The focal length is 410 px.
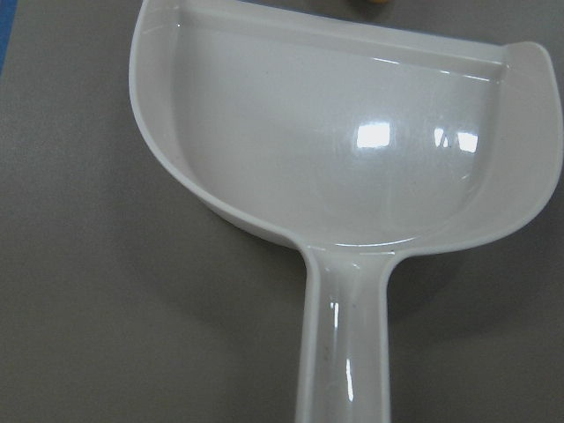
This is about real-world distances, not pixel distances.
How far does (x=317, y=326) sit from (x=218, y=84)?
0.523ft

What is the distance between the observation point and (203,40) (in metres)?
0.255

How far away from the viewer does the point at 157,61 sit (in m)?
0.234

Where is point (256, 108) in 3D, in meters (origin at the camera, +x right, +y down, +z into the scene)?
(-0.016, -0.063, 0.245)

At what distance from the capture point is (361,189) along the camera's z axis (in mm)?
238

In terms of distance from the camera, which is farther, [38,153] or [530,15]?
[530,15]

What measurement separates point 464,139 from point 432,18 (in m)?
0.090

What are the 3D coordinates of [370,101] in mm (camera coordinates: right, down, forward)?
(55, -69, 254)

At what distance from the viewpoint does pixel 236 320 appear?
21.5cm

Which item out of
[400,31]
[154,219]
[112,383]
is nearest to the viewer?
[112,383]

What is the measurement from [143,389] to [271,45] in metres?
0.210

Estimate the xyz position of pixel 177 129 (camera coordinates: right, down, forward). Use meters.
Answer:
(-0.060, -0.049, 0.235)

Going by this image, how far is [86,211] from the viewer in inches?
8.75

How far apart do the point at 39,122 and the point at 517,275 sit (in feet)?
0.942

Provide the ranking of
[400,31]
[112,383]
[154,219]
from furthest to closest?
[400,31]
[154,219]
[112,383]

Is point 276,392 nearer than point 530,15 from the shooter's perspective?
Yes

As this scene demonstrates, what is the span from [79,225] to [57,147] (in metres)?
0.048

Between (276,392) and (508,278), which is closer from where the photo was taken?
(276,392)

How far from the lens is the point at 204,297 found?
0.709 feet

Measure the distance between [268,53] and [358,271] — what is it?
0.156 meters

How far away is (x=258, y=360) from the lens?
0.210m

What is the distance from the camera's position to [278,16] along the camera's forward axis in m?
0.261

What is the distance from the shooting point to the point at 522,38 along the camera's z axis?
279mm
